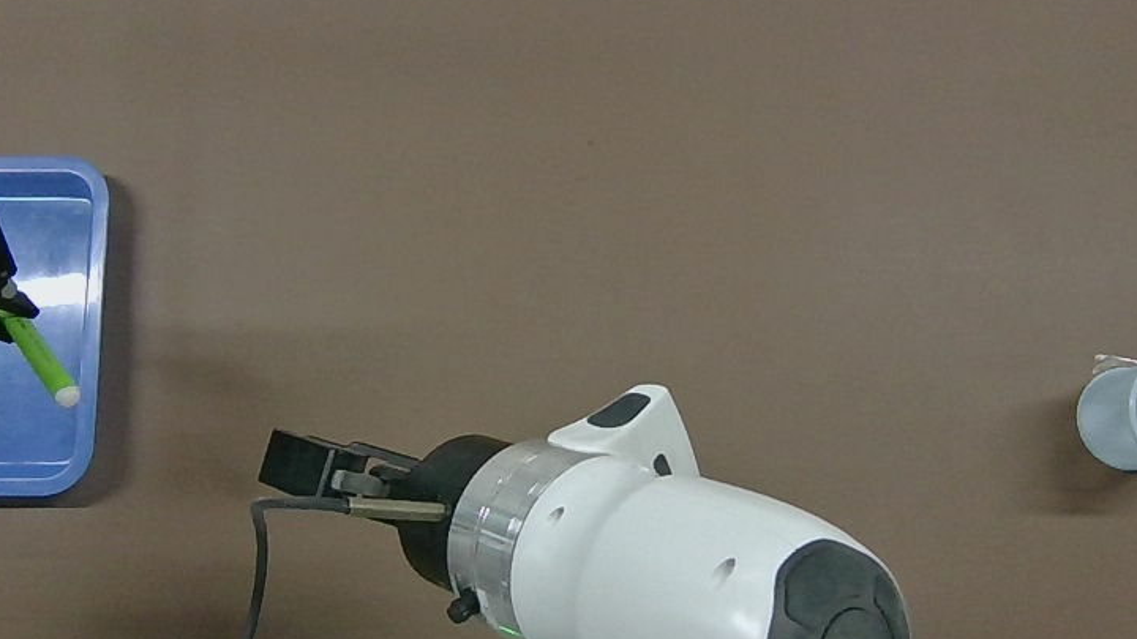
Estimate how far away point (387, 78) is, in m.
0.921
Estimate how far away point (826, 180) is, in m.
0.904
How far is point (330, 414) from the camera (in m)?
0.870
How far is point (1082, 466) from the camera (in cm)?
87.0
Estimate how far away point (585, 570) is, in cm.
39.3
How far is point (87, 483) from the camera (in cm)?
85.3
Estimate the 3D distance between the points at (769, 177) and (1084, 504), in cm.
36.5
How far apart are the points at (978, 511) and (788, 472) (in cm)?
15.4
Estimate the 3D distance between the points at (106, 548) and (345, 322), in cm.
25.5
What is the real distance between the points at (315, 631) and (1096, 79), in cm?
79.4
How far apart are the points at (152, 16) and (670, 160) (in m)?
0.458
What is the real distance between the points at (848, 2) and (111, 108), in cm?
62.9
